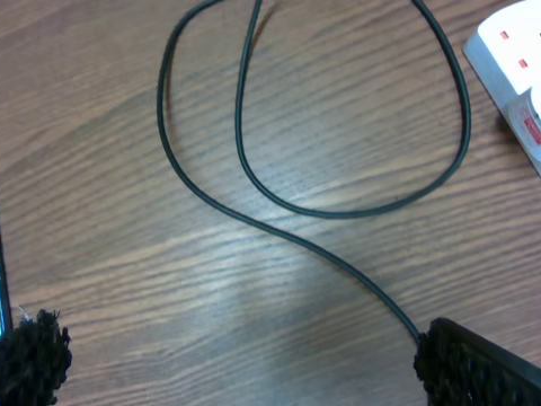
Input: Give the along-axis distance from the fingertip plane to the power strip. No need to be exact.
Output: approx. 18 cm
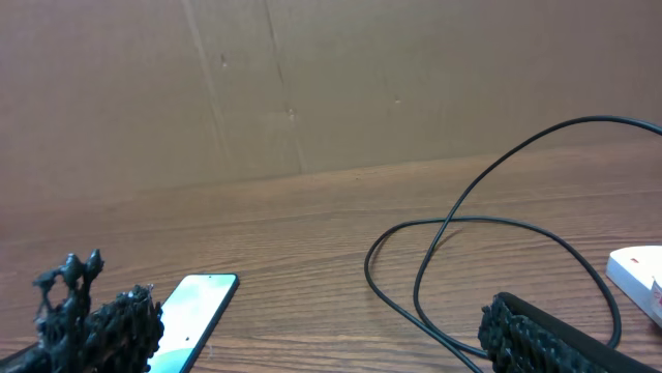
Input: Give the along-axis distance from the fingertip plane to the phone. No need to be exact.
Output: approx. 21 cm
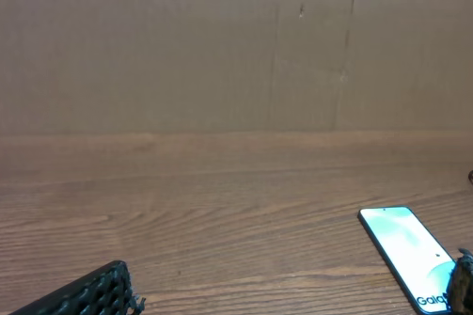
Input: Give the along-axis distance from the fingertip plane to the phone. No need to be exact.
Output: approx. 18 cm
